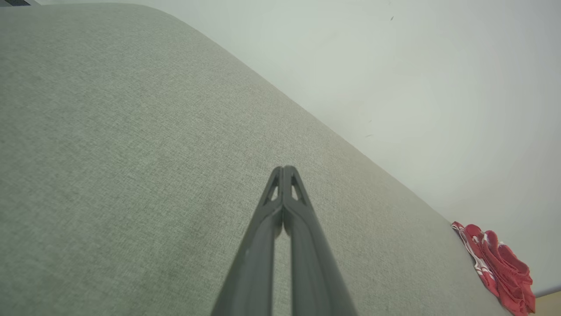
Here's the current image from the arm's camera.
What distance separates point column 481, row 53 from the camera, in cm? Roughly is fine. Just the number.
49
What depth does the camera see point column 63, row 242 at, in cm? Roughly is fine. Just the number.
12
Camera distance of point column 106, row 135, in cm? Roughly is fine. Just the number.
17
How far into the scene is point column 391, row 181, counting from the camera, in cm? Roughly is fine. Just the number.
46
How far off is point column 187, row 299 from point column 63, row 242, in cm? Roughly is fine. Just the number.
8
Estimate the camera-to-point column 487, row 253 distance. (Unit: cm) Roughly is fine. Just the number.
46
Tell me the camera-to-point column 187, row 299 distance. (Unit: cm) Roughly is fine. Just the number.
14
